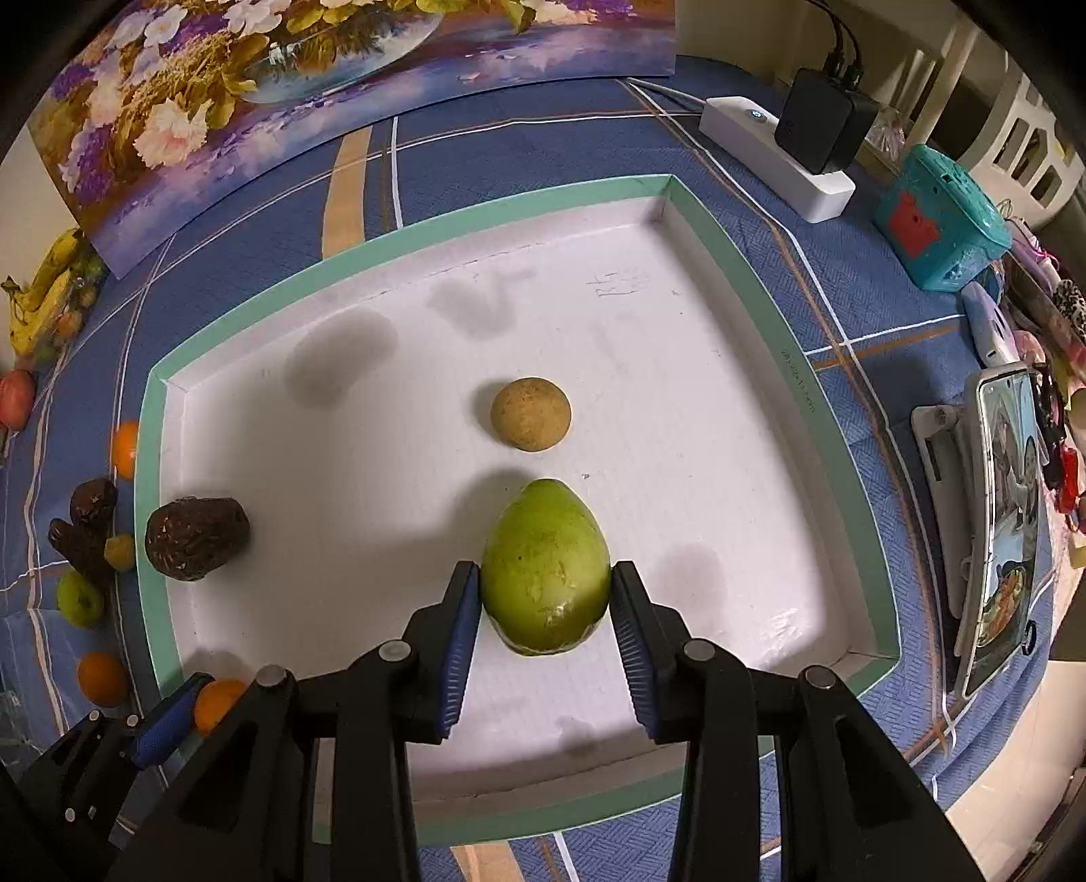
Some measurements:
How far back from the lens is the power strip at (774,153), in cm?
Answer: 17.4 cm
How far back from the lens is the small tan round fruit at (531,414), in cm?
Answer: 13.4 cm
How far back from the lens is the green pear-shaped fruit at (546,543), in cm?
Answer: 10.7 cm
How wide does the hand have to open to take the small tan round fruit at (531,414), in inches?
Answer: 1.1 in
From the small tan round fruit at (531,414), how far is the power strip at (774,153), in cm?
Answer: 23.6 cm
